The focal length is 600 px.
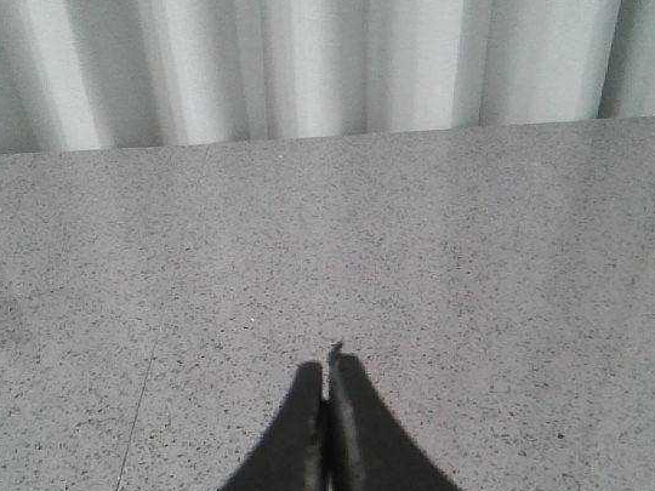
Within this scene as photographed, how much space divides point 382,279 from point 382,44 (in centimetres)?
30.8

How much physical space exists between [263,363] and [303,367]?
10.95 inches

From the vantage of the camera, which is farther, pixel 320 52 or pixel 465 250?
pixel 320 52

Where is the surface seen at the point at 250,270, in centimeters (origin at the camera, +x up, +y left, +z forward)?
(-2.0, 6.0, 46.2)

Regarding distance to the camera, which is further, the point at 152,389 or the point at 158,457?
the point at 152,389

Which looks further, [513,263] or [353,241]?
[353,241]

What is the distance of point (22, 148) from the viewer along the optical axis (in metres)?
0.68

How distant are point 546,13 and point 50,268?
542mm

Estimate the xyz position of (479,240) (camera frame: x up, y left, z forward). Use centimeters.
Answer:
(0.4, -12.4, 48.7)

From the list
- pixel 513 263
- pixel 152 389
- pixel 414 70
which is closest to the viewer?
pixel 152 389

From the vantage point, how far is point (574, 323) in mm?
403

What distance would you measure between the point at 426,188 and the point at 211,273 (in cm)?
22.1

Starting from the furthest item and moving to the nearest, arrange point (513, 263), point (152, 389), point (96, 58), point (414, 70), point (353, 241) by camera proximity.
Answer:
point (414, 70)
point (96, 58)
point (353, 241)
point (513, 263)
point (152, 389)

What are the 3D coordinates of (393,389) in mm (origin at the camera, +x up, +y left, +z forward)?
(-86, -39, 359)

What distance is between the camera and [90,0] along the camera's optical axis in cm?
57.5

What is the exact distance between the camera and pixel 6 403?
35.9 centimetres

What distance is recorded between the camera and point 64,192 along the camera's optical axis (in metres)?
0.58

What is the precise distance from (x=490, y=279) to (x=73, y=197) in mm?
391

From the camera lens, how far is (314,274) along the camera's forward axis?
0.46m

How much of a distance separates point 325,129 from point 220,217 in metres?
0.20

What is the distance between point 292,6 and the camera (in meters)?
0.60

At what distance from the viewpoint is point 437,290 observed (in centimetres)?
43.6

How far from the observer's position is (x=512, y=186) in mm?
560
